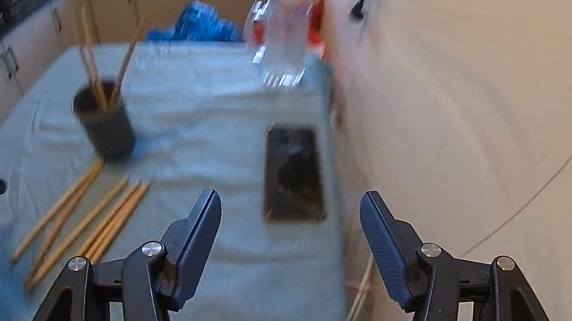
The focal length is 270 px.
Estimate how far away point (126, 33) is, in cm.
145.4
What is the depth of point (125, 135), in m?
0.348
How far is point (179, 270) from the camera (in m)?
0.066
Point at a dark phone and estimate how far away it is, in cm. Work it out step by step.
Pixel: (293, 176)
Edge pixels: (265, 173), (320, 173)
Apparent span = 320 - 265 = 55 px
True span: about 7.5 cm
Depth = focal length * true span / apparent span = 270 * 7.5 / 55 = 36.8 cm
